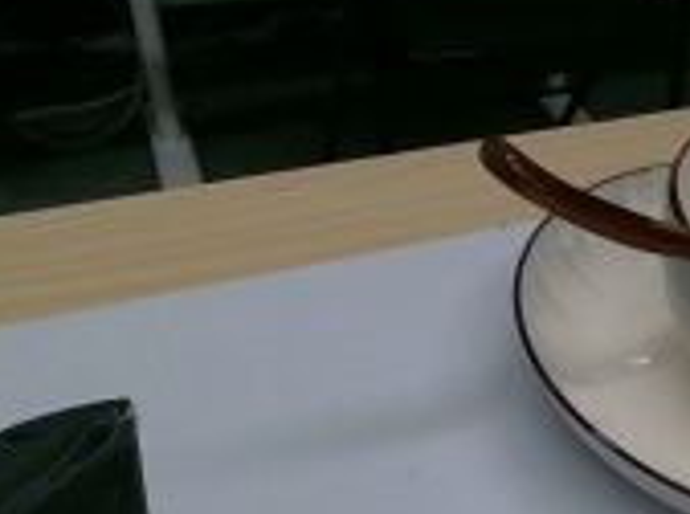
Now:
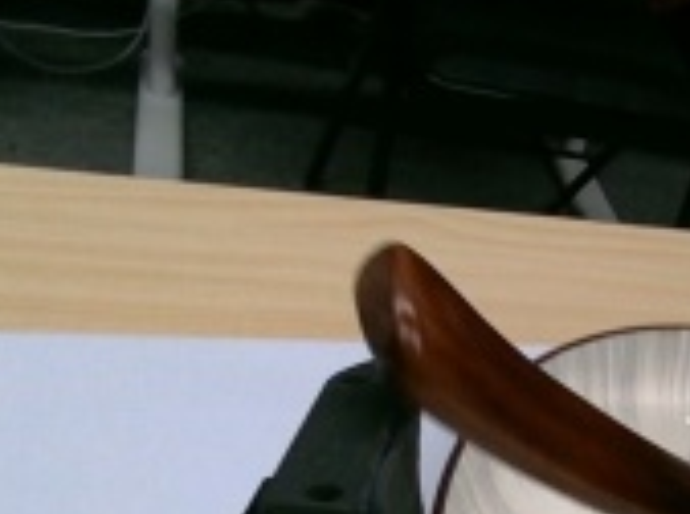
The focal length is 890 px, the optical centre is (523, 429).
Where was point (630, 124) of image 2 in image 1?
[599, 46]
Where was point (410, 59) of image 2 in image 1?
[388, 43]
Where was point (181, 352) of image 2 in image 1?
[321, 271]
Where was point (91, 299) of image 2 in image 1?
[243, 262]
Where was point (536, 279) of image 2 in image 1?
hidden
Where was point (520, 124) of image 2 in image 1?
[500, 74]
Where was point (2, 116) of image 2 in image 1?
[43, 198]
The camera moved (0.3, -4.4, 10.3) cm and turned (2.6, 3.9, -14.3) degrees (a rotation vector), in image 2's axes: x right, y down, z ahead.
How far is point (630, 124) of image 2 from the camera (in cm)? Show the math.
In image 1: (599, 46)
Lens distortion: small
Corrected for the turn = (599, 46) rotated by (-2.6, -3.9, 14.3) degrees = (623, 117)
Shift in x = 623 − 630 = -7 px, too small to triangulate
Depth by eye ≈ 103.2 cm
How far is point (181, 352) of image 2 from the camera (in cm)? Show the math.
In image 1: (321, 271)
Lens distortion: small
Corrected for the turn = (321, 271) rotated by (-2.6, -3.9, 14.3) degrees = (300, 257)
Shift in x = 300 − 181 = 119 px
Pixels from centre = 300 − 523 = -223 px
Depth = (focal length × move right − pixels from centre × move ahead) ÷ shift = (890 × 0.3 − (-223) × 10.3) ÷ 119 = (267 − (-2296.9)) ÷ 119 = 2563.9 ÷ 119 = 21.5 cm
